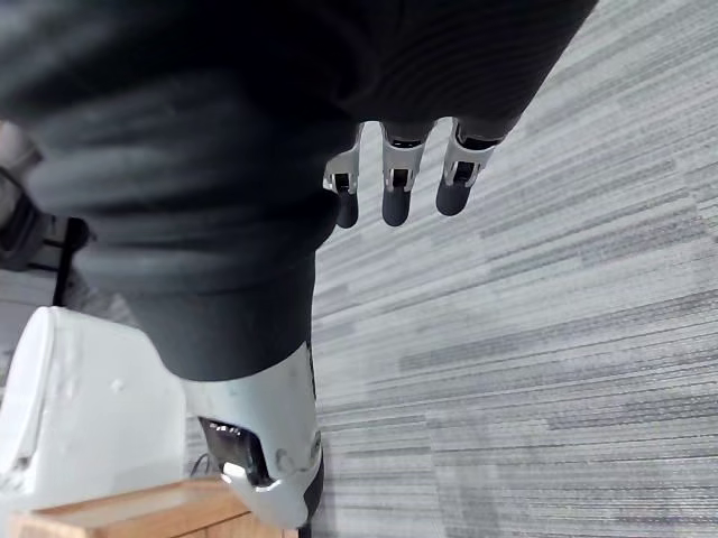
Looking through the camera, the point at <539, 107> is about 63.5 cm away.
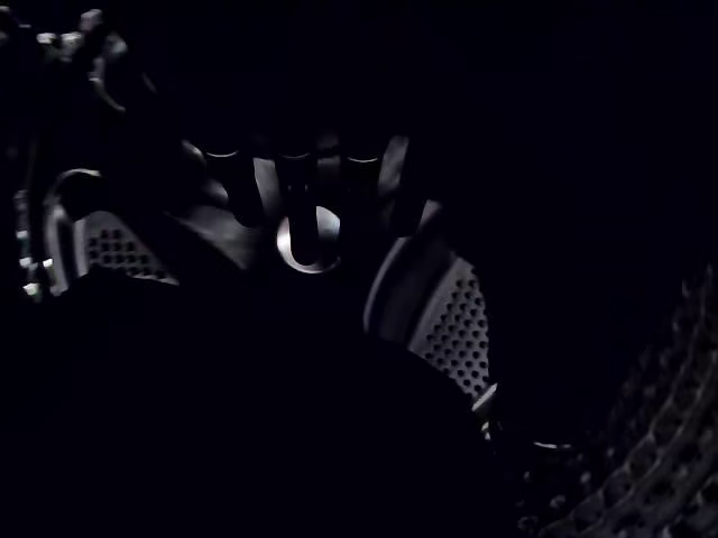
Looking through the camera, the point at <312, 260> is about 12.9 cm away.
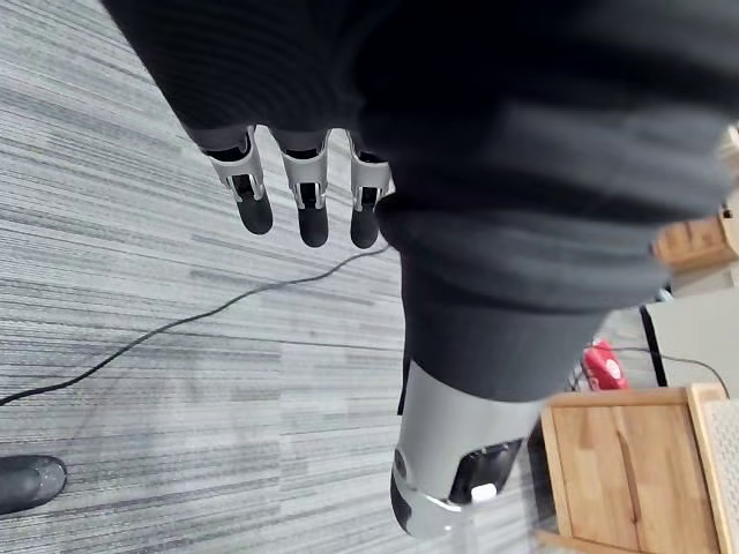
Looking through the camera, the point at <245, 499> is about 61.7 cm away.
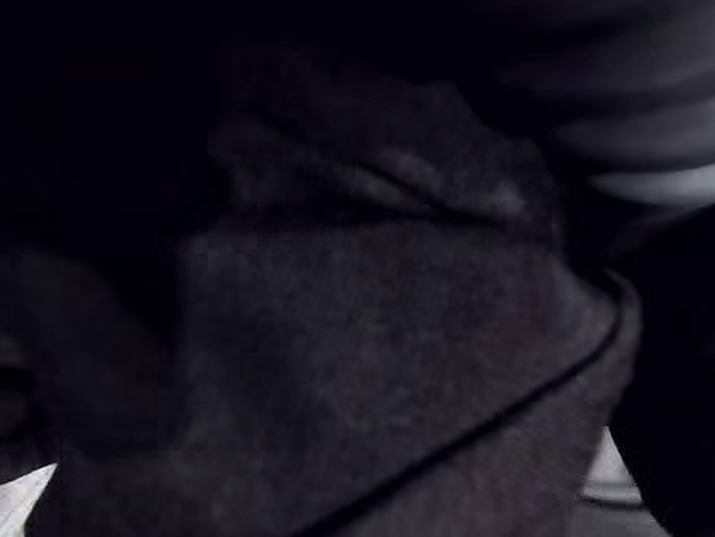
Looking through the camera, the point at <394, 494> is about 6.4 cm away.
